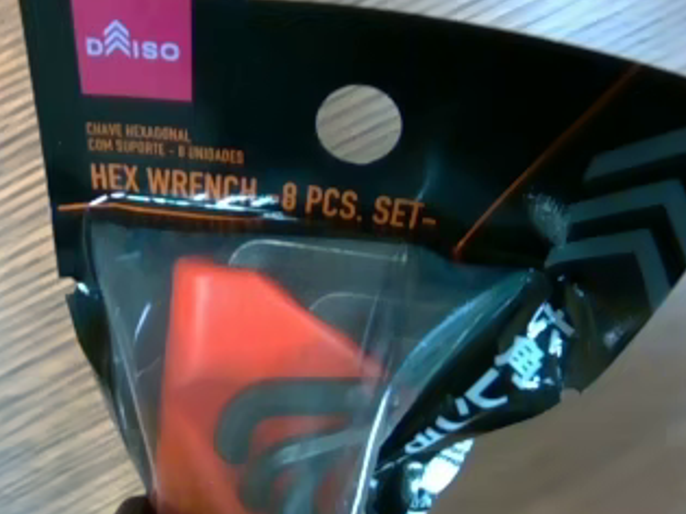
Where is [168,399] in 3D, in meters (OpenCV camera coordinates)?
(-0.024, 0.019, 0.094)

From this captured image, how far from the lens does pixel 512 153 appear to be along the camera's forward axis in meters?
0.099

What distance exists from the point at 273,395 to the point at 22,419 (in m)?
0.078

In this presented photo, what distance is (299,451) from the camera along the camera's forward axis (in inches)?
3.57

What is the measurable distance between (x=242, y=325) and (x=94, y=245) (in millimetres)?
26

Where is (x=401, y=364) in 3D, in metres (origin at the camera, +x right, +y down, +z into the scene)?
(0.008, 0.015, 0.100)

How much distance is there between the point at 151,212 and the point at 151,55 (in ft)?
0.082

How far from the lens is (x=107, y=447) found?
14.9cm

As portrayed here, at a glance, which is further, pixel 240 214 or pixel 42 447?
pixel 42 447

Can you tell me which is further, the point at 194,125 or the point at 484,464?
the point at 484,464

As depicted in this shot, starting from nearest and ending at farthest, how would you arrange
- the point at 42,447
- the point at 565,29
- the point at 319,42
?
the point at 319,42 < the point at 42,447 < the point at 565,29

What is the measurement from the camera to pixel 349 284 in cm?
10.0

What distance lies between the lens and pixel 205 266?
0.324ft

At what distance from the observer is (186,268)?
9.9cm

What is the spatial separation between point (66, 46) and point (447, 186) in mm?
53

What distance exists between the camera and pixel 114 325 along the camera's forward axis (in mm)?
100

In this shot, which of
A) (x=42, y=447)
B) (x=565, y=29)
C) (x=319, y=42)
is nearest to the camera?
(x=319, y=42)

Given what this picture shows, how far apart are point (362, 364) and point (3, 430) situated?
8.9cm

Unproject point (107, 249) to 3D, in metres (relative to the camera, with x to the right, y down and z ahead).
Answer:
(-0.035, -0.001, 0.101)

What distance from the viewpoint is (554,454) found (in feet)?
0.625

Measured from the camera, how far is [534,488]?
190 millimetres

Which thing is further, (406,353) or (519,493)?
(519,493)

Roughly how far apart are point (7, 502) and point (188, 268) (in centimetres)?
8.5
